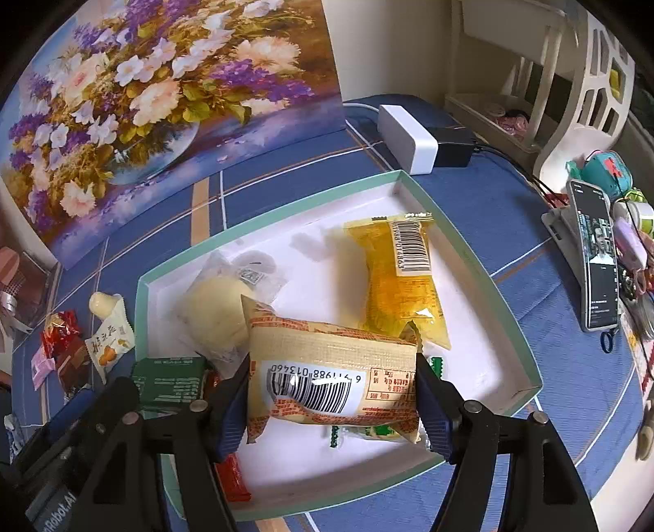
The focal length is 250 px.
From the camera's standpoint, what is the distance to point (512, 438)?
0.164 feet

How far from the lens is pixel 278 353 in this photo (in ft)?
0.282

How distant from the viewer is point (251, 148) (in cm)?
31.7

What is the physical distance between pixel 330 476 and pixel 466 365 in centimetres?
12.9

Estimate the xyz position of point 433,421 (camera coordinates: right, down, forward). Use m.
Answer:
(0.038, 0.054, 0.071)

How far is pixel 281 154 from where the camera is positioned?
31.9 centimetres

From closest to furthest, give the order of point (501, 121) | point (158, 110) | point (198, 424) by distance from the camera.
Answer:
point (198, 424), point (158, 110), point (501, 121)

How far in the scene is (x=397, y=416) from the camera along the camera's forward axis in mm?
86

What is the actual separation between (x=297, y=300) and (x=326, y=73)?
295mm

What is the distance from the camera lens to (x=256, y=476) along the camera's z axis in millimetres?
132

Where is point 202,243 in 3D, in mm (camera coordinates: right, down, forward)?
(-116, -23, 215)

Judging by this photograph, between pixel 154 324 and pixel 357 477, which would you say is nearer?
pixel 357 477

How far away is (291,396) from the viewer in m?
0.079

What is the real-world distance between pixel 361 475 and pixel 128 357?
249 mm

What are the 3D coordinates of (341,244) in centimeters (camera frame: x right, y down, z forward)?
(1.3, -1.9, 22.5)

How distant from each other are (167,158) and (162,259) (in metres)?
0.147

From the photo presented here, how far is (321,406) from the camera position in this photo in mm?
81

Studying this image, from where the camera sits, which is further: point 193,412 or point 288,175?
point 288,175

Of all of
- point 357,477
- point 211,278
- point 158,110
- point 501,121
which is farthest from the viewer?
point 501,121

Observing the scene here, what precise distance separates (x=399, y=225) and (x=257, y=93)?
26.0cm

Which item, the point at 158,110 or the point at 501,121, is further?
the point at 501,121

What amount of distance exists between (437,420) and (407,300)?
0.289 ft

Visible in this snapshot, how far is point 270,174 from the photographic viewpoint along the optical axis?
29.8 cm
